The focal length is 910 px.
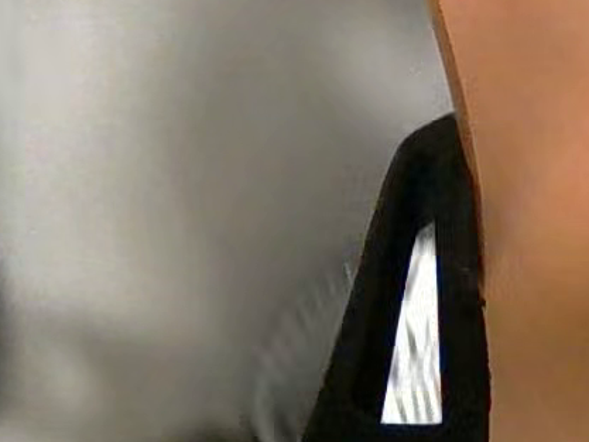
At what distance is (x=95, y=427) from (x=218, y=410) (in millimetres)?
132

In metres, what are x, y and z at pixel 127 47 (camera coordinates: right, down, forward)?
(-0.146, -0.157, 0.856)

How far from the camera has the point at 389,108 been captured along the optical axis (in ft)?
2.384

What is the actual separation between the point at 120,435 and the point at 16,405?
0.131 meters

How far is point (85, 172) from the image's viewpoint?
913 mm

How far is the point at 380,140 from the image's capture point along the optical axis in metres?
0.731

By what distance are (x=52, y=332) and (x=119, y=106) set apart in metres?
0.241

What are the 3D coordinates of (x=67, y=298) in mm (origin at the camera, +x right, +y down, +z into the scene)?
(-216, 75, 957)

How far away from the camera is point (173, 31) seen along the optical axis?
827mm

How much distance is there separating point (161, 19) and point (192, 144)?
11.3cm

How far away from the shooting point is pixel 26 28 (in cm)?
91.8

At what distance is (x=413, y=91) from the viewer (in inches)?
28.01

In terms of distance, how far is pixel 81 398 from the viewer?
93.5 centimetres

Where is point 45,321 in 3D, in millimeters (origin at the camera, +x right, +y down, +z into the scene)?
(-236, 97, 958)

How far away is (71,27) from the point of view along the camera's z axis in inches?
34.95

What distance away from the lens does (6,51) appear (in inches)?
36.90
